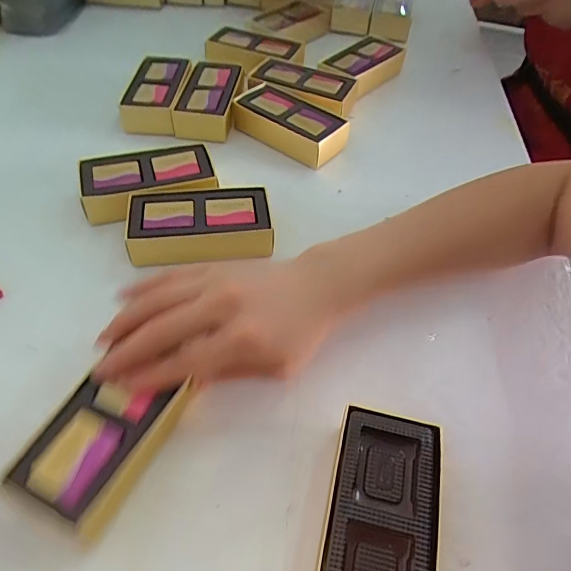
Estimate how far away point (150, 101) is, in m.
0.49
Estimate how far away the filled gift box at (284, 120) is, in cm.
48.4
